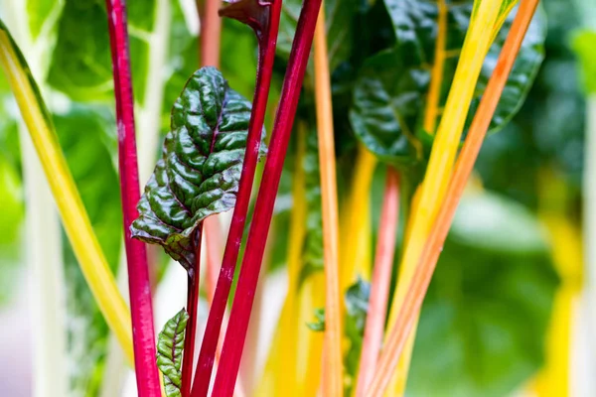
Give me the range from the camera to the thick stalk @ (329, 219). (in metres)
0.47 meters.
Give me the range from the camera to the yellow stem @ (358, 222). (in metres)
0.55 meters.
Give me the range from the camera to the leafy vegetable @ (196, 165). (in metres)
0.42 meters.
